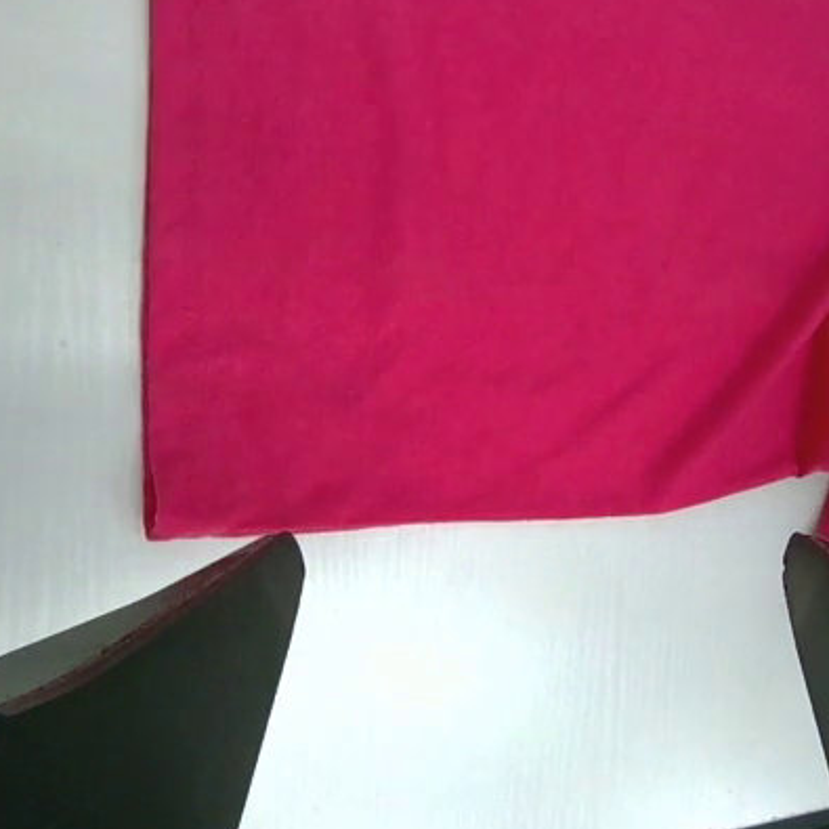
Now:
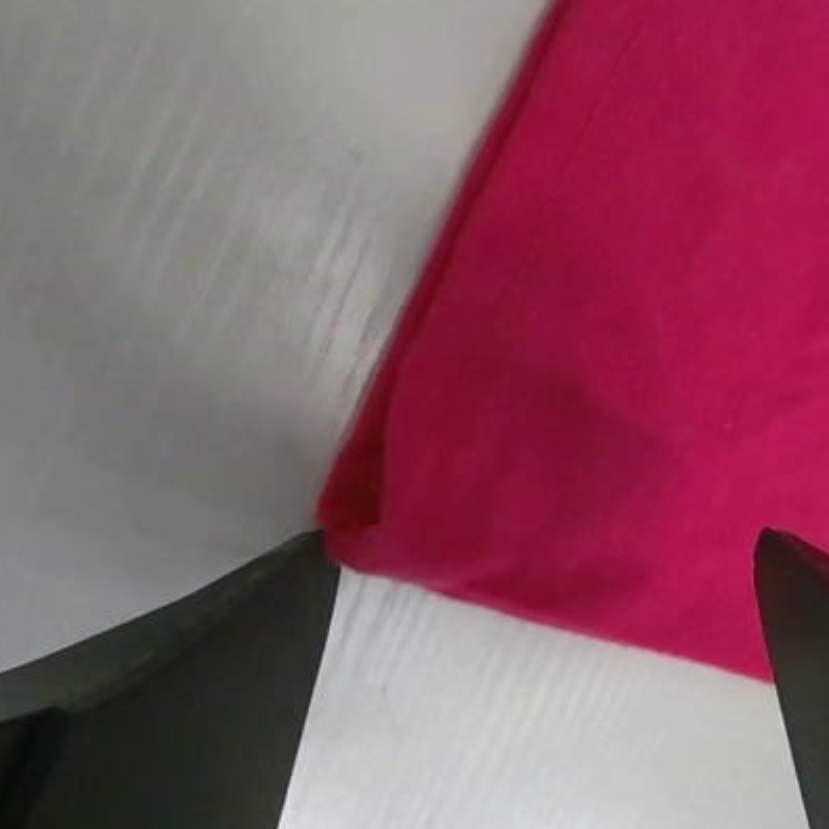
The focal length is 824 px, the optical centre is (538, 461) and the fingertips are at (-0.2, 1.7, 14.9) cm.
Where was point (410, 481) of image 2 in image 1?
[173, 488]
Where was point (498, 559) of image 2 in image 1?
[246, 509]
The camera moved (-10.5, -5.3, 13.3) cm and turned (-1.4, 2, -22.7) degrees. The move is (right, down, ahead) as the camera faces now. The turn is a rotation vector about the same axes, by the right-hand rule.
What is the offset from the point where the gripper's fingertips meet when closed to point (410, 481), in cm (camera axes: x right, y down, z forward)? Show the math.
In image 1: (173, 488)
Lens distortion: small
With the camera's turn undone = (173, 488) rotated by (1.4, -2, 22.7) degrees = (160, 318)
Shift in x = 160 - 410 = -250 px
Pixels from centre = 160 - 538 = -378 px
Depth = (focal length · move right - pixels from centre · move ahead) / shift = (824 · (-10.5) - (-378) · 13.3) / (-250) = (-8652 - (-5027.4)) / (-250) = -3624.6 / (-250) = 14.5 cm
Right of the camera = (x - centre x) · depth / focal length = (410 - 538) · 14.5 / 824 = -2.3 cm
Down from the camera = (y - centre y) · depth / focal length = (481 - 461) · 14.5 / 824 = 0.4 cm
From the fingertips = (right, down, depth) - fingertips = (-2.3, 0.4, 14.5) - (-0.2, 1.7, 14.9) = (-2.1, -1.3, -0.4) cm
Would closing now pinch that exact spot? maybe
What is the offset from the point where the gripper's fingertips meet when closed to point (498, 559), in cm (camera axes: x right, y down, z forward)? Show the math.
In image 1: (246, 509)
Lens distortion: small
With the camera's turn undone = (246, 509) rotated by (1.4, -2, 22.7) degrees = (222, 366)
Shift in x = 222 - 498 = -276 px
Pixels from centre = 222 - 538 = -316 px
Depth = (focal length · move right - pixels from centre · move ahead) / shift = (824 · (-10.5) - (-316) · 13.3) / (-276) = (-8652 - (-4202.8)) / (-276) = -4449.2 / (-276) = 16.1 cm
Right of the camera = (x - centre x) · depth / focal length = (498 - 538) · 16.1 / 824 = -0.8 cm
Down from the camera = (y - centre y) · depth / focal length = (559 - 461) · 16.1 / 824 = 1.9 cm
From the fingertips = (right, down, depth) - fingertips = (-0.8, 1.9, 16.1) - (-0.2, 1.7, 14.9) = (-0.6, 0.2, 1.2) cm
Would closing now pinch that exact spot? maybe
